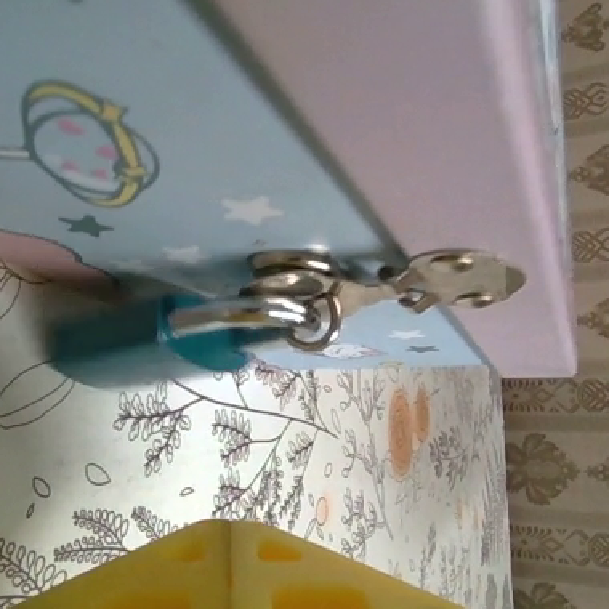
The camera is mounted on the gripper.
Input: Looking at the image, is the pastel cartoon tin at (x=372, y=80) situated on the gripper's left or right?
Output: Right, no doubt.
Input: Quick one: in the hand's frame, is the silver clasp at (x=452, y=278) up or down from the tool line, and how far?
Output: You'd move 3.8 centimetres up.
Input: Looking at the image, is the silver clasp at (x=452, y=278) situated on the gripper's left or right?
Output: Right, no doubt.
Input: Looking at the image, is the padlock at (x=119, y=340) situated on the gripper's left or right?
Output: Left, no doubt.
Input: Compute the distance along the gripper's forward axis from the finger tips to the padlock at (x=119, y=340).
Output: 1.6 centimetres more.
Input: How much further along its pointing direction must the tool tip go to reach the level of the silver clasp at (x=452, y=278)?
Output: Around 1.6 centimetres forward.
